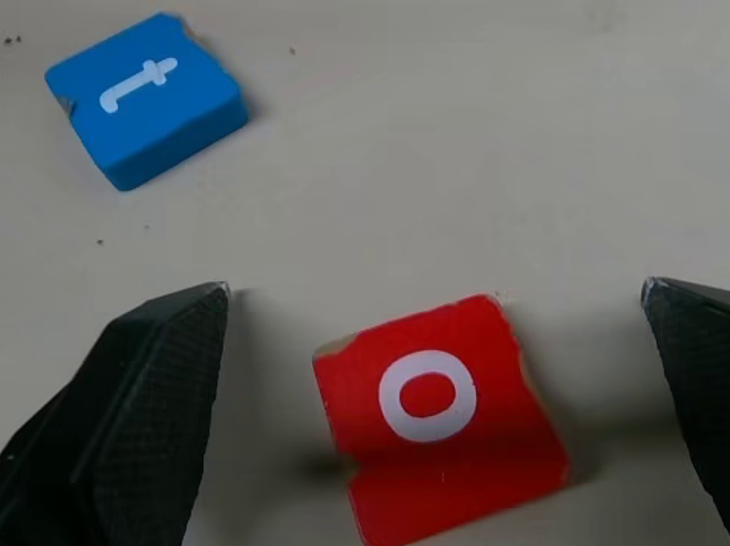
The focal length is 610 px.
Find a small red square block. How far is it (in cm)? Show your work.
Pixel: (439, 421)
Edges: (401, 318), (472, 519)
Apparent size = √((472 − 401)² + (519 − 318)²) = 213 px
Actual size ≈ 3.0 cm
Distance from the camera = focal length × actual size / apparent size = 610 × 3.0 / 213 = 8.6 cm
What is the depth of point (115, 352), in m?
0.071
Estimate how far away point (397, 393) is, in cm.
8.9
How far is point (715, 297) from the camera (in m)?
0.081
